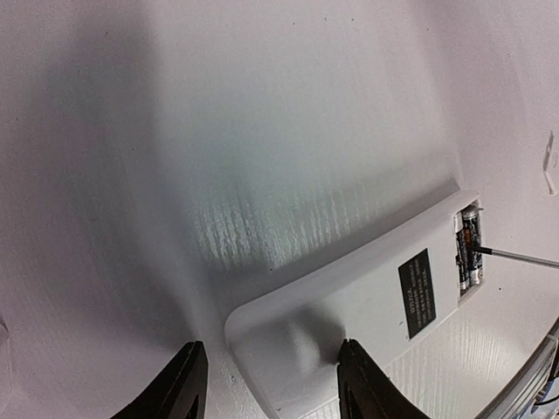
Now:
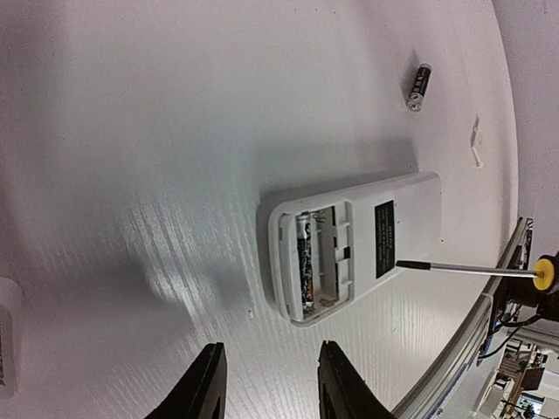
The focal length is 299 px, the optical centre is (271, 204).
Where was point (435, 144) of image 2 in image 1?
[497, 169]
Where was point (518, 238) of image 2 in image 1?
out of view
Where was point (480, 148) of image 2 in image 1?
[555, 172]
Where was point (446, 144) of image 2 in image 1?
[512, 167]
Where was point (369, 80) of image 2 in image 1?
[406, 93]
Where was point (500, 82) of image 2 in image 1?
out of view
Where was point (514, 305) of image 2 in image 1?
out of view
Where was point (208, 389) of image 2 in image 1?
on the gripper
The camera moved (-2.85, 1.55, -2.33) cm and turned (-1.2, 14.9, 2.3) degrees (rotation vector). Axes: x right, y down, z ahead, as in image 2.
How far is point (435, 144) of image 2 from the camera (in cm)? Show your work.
In image 1: (497, 169)
Lens distortion: too large to triangulate
Depth by eye ~ 20.2 cm
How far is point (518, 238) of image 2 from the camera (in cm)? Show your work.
In image 1: out of view, so can't triangulate
Depth by eye ~ 45.6 cm
